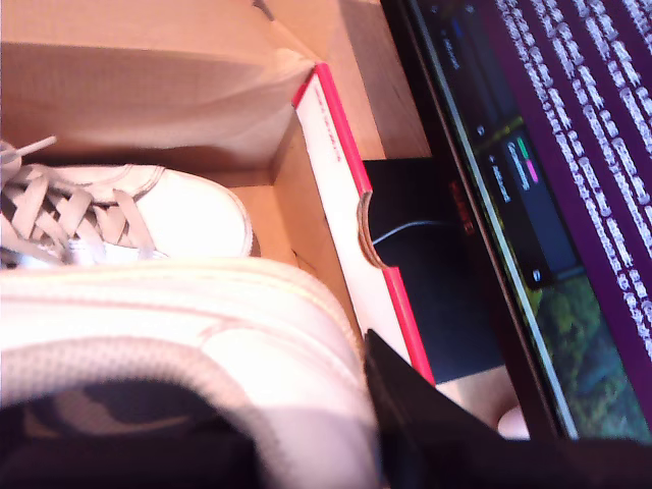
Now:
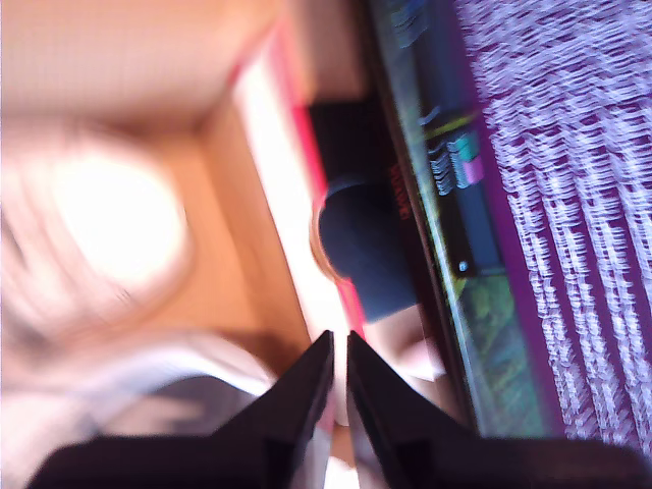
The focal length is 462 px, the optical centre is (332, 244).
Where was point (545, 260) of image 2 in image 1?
[627, 245]
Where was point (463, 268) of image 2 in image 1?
[537, 278]
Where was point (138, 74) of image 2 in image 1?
[218, 113]
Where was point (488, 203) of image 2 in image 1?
[556, 197]
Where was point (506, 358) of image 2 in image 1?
[602, 375]
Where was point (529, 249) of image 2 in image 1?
[607, 237]
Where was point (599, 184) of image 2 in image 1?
out of view
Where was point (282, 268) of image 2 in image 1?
[345, 290]
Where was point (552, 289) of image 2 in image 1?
[639, 277]
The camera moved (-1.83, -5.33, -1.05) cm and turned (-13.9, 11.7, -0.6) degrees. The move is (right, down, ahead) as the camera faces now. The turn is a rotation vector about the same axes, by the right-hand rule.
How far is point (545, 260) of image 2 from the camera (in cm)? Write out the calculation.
Same point in image 1: (627, 245)
Lens distortion: small
With the camera's turn undone = (627, 245) rotated by (13.9, -11.7, 0.6) degrees = (514, 138)
Shift in y = 138 − 260 = -122 px
Pixels from centre = 138 − 244 = -106 px
Depth = (focal length × move down − pixels from centre × move ahead) / shift = (462 × (-5.33) − (-106) × (-1.05)) / (-122) = (-2462.46 − 111.3) / (-122) = -2573.76 / (-122) = 21.1 cm
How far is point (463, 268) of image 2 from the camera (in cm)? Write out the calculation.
Same point in image 1: (537, 278)
Lens distortion: small
With the camera's turn undone = (537, 278) rotated by (13.9, -11.7, 0.6) degrees = (434, 168)
Shift in y = 168 − 268 = -100 px
Pixels from centre = 168 − 244 = -76 px
Depth = (focal length × move down − pixels from centre × move ahead) / shift = (462 × (-5.33) − (-76) × (-1.05)) / (-100) = (-2462.46 − 79.8) / (-100) = -2542.26 / (-100) = 25.4 cm
